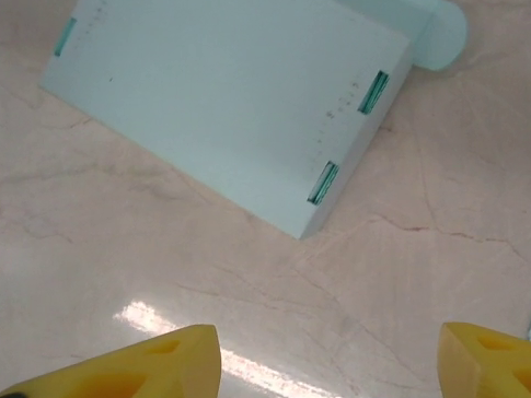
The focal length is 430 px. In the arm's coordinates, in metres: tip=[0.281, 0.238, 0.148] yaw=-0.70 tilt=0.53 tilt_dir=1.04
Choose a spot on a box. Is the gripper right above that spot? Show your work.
Box: pixel (228, 73)
Going straight down, the gripper lands at: (352, 265)
Gap right in the image ≈ -0.052 m
Gap up in the image ≈ 0.092 m
Image right, in the arm's axes = (cos(yaw), sin(yaw)) = (cos(-0.70), sin(-0.70)) = (0.765, -0.644)
Image up, in the arm's axes = (-sin(yaw), cos(yaw)) = (0.644, 0.765)
Move = gap right × image right + gap up × image up = -0.052 × (0.765, -0.644) + 0.092 × (0.644, 0.765) = (0.019, 0.104) m
Target = tip + move = (0.281, 0.238) + (0.019, 0.104) = (0.300, 0.342) m
Length of the move = √(0.019² + 0.104²) = 0.106 m
Lined up (within 0.02 m)? 0.106 ≥ 0.02, so no
